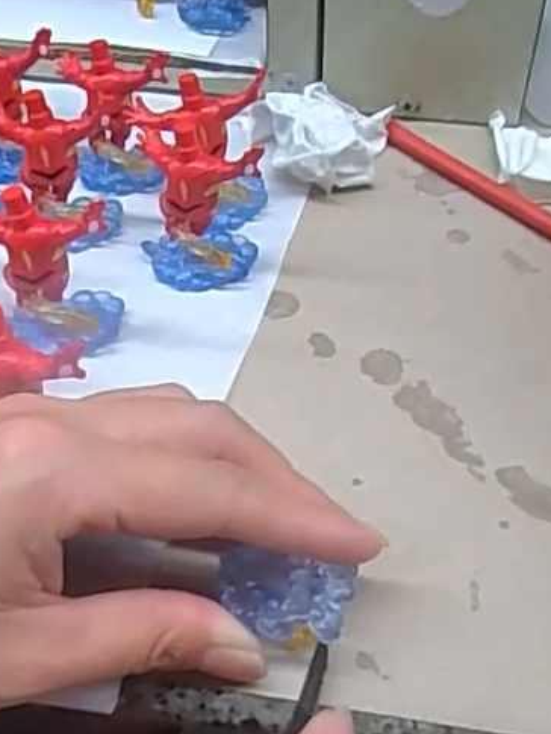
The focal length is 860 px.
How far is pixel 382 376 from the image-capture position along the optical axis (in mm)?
260

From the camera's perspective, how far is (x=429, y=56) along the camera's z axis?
0.339 meters

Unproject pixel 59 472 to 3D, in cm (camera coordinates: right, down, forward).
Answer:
(-4.1, 2.0, 16.3)

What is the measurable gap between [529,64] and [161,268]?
6.54 inches

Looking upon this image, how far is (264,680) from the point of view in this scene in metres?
0.193

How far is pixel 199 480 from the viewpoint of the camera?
0.175 m

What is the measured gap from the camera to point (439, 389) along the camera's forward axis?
0.256 meters

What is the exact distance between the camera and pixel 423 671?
194mm

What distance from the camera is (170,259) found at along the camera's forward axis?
29.2cm

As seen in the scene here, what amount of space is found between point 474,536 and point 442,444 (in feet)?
0.102

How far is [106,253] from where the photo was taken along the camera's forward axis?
0.306m

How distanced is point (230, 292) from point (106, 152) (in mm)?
87

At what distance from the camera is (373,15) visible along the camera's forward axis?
13.17 inches

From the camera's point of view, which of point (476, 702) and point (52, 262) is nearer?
point (476, 702)

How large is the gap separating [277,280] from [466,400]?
7.8cm

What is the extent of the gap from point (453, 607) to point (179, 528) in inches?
2.92

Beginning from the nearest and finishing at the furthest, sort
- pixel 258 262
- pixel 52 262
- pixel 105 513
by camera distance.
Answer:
1. pixel 105 513
2. pixel 52 262
3. pixel 258 262

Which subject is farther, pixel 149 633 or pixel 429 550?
pixel 429 550

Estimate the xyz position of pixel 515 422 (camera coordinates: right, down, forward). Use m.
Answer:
(0.069, 0.016, 0.245)

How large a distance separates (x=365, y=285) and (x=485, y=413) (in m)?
0.066

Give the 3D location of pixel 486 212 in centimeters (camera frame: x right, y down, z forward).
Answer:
(7.8, -5.7, 31.5)

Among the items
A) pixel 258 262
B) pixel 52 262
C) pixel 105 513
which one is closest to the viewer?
pixel 105 513
